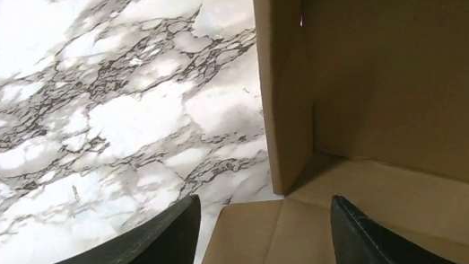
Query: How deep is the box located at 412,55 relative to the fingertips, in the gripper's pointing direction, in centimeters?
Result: 2.0
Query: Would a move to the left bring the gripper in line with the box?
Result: No.
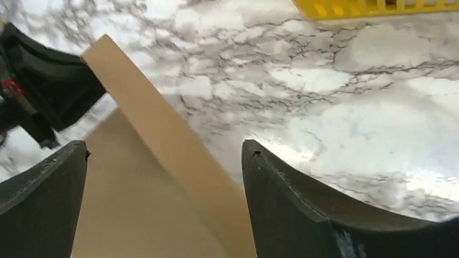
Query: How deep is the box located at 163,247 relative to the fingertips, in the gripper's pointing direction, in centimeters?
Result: 4.0
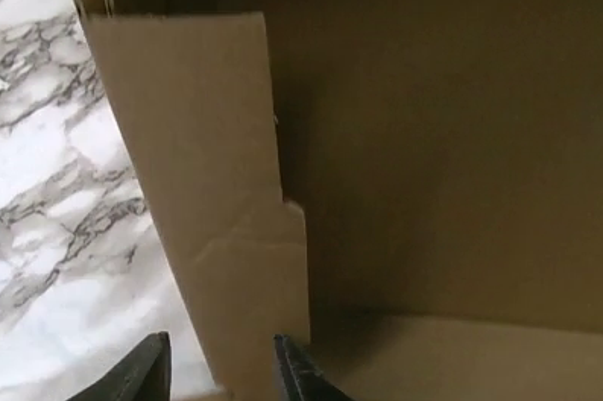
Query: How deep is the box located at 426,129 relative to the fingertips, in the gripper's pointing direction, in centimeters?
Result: 2.8
